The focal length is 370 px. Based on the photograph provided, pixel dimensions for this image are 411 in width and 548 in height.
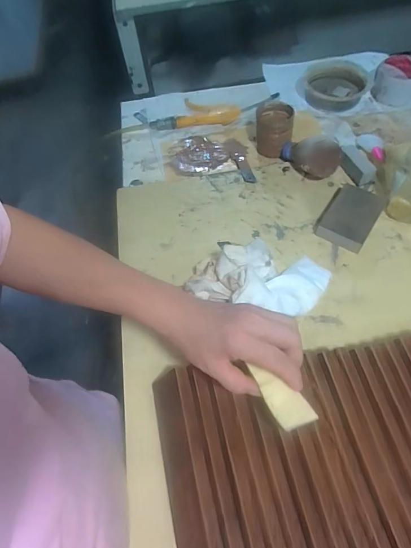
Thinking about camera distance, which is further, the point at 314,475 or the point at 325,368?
the point at 325,368

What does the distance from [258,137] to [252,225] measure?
0.579 feet

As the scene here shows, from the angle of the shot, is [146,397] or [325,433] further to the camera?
[146,397]

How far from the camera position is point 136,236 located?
608 millimetres

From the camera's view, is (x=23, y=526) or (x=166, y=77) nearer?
(x=23, y=526)

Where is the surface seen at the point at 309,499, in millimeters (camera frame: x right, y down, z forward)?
(101, 219, 363)

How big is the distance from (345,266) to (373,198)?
0.393 ft

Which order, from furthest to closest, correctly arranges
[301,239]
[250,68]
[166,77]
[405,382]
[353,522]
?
[166,77] > [250,68] > [301,239] > [405,382] > [353,522]

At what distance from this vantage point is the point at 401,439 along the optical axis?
0.383 m

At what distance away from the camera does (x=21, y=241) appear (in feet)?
1.265

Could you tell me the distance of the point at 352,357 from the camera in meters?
0.427

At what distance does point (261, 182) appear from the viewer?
2.082 ft

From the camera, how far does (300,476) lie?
372mm

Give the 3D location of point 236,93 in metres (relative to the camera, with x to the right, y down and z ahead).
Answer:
(0.066, -0.390, 0.809)

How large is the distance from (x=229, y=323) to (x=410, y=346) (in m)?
0.226

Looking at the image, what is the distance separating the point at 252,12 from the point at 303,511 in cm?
122.9

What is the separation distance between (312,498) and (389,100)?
0.712m

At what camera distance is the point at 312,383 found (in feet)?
1.357

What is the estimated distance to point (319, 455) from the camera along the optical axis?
37.8 centimetres

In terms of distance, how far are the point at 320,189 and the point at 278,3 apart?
786mm

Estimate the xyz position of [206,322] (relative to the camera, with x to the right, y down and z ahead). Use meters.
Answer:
(0.001, 0.046, 0.355)

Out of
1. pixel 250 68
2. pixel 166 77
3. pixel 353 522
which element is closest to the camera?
pixel 353 522

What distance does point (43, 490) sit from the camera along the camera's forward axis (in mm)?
260
